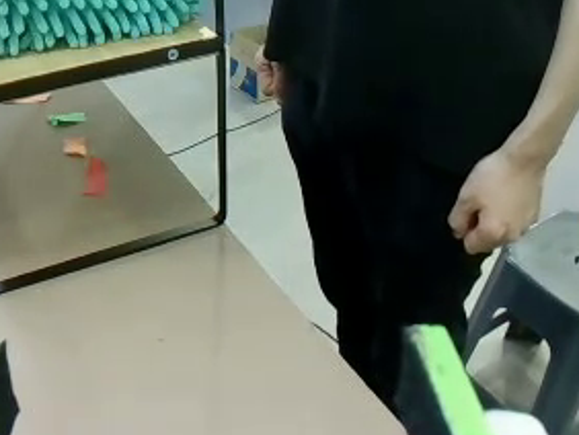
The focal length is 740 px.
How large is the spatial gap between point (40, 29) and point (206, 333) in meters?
0.23

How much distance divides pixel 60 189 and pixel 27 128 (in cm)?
12.2

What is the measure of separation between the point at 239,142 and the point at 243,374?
72.96 inches

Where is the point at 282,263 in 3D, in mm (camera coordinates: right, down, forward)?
(-16, 115, 1837)

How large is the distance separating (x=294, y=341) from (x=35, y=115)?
0.40 m

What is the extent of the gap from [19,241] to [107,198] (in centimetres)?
8.9

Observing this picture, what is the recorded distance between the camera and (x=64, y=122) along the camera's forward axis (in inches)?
27.99

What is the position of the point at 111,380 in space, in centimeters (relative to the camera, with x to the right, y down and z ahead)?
(-11.0, 10.5, 45.3)

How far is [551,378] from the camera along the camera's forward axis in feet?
3.90

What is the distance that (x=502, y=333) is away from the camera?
1592 mm

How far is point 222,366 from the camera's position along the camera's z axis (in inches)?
18.47

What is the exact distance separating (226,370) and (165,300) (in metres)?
0.08

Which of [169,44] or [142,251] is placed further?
[142,251]

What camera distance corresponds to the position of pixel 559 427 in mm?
1219

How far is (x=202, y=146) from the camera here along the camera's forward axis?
2212 mm

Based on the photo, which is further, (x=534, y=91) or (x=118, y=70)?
(x=534, y=91)

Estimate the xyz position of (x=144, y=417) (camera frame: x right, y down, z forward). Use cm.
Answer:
(-8.4, 12.3, 43.2)

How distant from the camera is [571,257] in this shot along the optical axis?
122.3 centimetres

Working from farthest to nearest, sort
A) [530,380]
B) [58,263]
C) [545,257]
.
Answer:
1. [530,380]
2. [545,257]
3. [58,263]

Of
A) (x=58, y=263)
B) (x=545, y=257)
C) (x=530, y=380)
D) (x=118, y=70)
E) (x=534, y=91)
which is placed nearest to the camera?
(x=118, y=70)

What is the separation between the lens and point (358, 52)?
68.3 centimetres

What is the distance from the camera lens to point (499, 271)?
123.3 centimetres
